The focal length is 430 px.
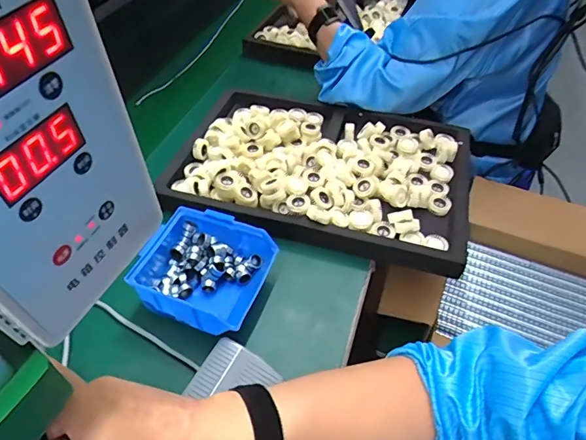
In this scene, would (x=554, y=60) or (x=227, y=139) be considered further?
(x=554, y=60)

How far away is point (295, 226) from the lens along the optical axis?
1.868 feet

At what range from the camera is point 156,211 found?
0.246 metres

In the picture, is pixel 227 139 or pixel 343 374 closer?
pixel 343 374

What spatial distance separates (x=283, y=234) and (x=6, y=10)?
0.463 meters

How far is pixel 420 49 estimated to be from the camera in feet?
2.280

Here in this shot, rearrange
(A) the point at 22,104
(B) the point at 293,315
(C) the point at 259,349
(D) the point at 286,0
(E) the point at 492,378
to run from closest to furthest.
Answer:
(A) the point at 22,104
(E) the point at 492,378
(C) the point at 259,349
(B) the point at 293,315
(D) the point at 286,0

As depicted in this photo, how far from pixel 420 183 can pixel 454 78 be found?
0.232m

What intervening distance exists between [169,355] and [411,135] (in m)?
0.487

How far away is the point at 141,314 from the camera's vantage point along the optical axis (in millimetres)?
503

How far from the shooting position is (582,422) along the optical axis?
0.276 meters

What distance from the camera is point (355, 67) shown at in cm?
72.1

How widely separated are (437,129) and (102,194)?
0.612 meters

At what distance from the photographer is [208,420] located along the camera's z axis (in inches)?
11.28

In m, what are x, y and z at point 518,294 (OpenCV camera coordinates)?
(0.380, 0.125, 0.727)

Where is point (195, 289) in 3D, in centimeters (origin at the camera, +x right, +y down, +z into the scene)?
(-11.8, 8.5, 52.6)

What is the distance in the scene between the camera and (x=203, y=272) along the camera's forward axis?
0.528 metres

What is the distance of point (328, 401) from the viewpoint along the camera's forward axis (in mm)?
321

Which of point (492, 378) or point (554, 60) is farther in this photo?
point (554, 60)

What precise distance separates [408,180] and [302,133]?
192 millimetres

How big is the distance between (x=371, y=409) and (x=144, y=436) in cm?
16.2

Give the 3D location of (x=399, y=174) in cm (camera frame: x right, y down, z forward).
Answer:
(15.7, -6.7, 63.6)

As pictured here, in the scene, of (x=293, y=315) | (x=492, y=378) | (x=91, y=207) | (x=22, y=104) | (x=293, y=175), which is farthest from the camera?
(x=293, y=175)
